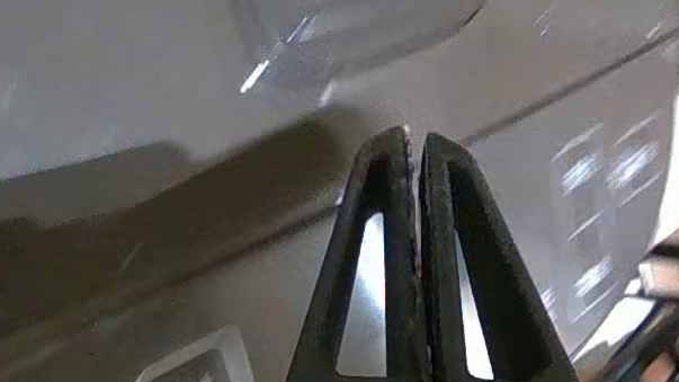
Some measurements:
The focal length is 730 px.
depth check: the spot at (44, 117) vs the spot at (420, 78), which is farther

spot at (420, 78)

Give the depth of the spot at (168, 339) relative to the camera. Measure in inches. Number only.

4.7

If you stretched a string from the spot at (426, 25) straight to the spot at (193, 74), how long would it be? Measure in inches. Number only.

2.1

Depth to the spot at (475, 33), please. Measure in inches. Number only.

6.3

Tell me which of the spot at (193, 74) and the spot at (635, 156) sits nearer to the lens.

spot at (193, 74)

